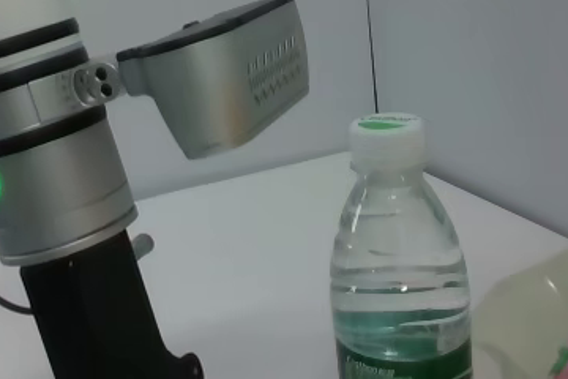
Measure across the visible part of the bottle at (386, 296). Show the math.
True span: about 5.9 cm
Opposite edges: (330, 300), (469, 292)
Span in pixels = sqrt((469 - 330)^2 + (300 - 292)^2) = 139 px
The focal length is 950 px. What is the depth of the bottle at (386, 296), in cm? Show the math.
Distance from the camera = focal length * true span / span in pixels = 950 * 5.9 / 139 = 40.3 cm
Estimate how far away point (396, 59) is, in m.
0.903
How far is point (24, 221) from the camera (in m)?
0.342
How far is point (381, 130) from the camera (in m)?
0.398
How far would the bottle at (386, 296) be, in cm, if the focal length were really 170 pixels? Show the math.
Distance from the camera = focal length * true span / span in pixels = 170 * 5.9 / 139 = 7.2 cm
